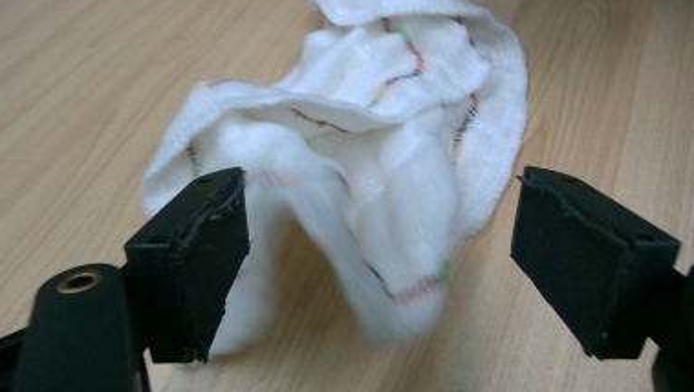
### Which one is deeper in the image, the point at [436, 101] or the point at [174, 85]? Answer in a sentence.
The point at [174, 85], it's more distant.

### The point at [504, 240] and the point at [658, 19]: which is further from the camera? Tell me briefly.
The point at [658, 19].

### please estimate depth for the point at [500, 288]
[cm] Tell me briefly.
Roughly 16.3 cm from the viewpoint.

